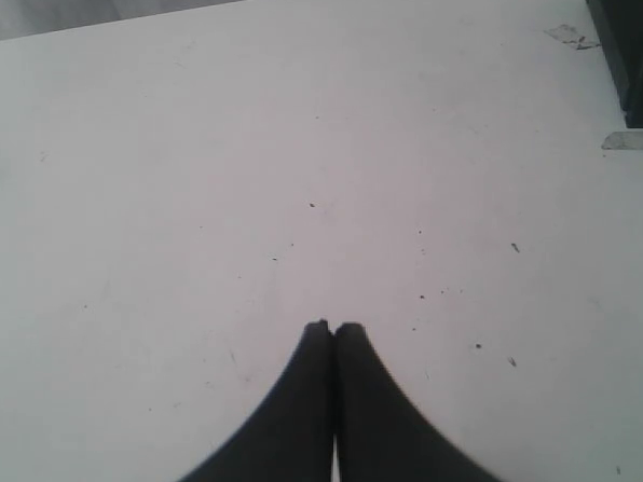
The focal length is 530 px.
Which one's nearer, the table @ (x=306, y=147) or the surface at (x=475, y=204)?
surface at (x=475, y=204)

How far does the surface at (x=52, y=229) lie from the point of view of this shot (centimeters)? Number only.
41.4

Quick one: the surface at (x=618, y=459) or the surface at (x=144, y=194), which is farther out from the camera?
surface at (x=144, y=194)

